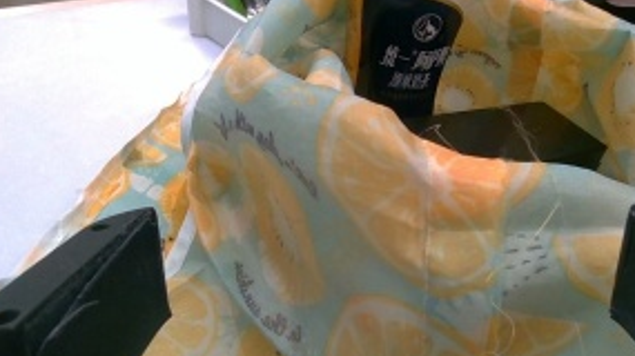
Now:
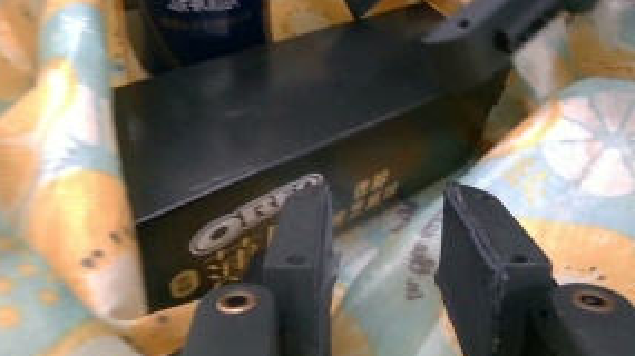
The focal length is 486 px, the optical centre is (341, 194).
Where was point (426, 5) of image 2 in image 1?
[545, 104]
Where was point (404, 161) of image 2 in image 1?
hidden
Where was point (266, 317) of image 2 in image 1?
on the gripper
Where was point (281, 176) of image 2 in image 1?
hidden
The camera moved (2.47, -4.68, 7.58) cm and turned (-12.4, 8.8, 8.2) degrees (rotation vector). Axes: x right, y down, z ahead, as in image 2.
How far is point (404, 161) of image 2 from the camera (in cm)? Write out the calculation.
Same point in image 1: hidden, so can't triangulate
Estimated depth ~ 16.8 cm
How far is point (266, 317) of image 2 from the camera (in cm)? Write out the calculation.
Same point in image 1: it moves with the camera, so can't triangulate
Estimated depth ~ 6.5 cm
